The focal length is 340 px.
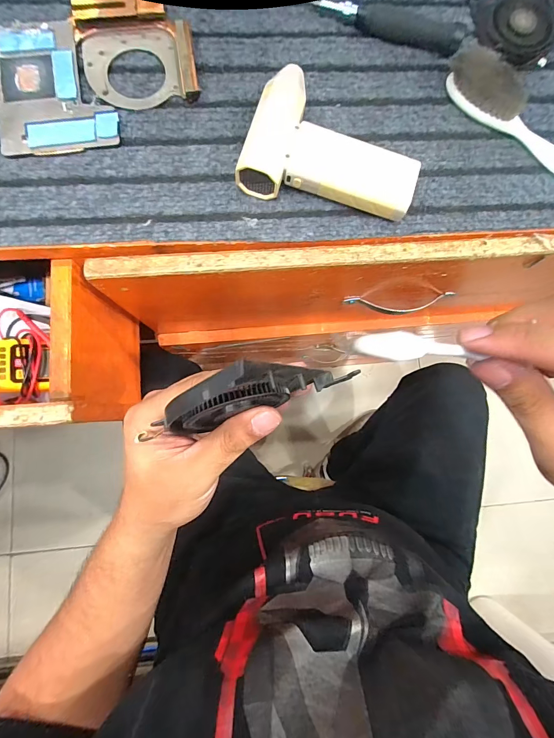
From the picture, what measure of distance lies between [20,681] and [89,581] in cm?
9.7

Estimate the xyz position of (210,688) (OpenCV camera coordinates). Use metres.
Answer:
(-0.039, 0.188, 0.202)

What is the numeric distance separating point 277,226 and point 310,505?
13.80 inches

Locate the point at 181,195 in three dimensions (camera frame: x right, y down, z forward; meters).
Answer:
(-0.081, -0.148, 0.290)

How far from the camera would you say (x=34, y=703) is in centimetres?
23.6

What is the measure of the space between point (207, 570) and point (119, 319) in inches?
12.25

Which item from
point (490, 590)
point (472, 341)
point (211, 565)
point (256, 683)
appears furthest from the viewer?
point (490, 590)

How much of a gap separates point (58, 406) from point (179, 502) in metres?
0.137

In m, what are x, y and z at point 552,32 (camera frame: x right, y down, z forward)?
(0.256, -0.313, 0.317)

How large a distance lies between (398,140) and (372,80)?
0.063 metres

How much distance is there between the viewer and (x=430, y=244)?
0.980 ft

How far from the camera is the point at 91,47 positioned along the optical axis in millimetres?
297

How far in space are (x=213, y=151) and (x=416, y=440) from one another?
45.6 cm

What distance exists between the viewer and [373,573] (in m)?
0.288

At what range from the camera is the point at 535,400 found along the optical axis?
6.43 inches

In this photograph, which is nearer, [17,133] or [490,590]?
[17,133]

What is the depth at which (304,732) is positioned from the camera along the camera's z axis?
19.6 centimetres

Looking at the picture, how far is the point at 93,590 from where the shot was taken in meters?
0.233

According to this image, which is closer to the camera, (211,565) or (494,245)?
(494,245)

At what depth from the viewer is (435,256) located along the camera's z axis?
0.976ft

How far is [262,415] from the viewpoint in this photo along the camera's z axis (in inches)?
7.31

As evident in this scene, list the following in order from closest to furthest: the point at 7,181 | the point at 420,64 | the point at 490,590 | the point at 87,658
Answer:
the point at 87,658 < the point at 7,181 < the point at 420,64 < the point at 490,590

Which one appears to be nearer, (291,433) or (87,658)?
(87,658)
